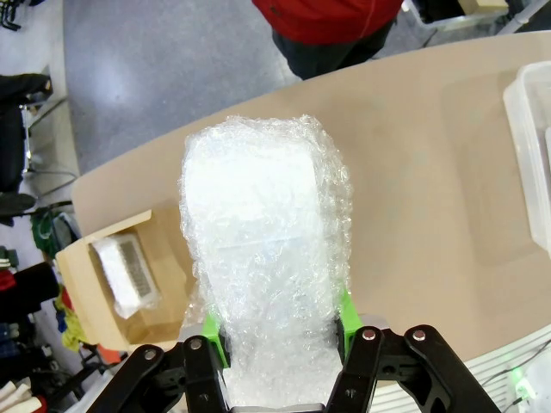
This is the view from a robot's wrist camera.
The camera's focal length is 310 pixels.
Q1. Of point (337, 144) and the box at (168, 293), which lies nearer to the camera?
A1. point (337, 144)

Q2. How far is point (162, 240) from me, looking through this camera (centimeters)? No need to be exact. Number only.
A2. 58

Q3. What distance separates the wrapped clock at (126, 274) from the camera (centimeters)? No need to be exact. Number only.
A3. 53

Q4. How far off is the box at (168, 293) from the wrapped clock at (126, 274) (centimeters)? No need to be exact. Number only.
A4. 10

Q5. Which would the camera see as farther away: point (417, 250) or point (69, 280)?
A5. point (69, 280)

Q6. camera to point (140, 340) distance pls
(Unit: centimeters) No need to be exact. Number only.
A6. 55

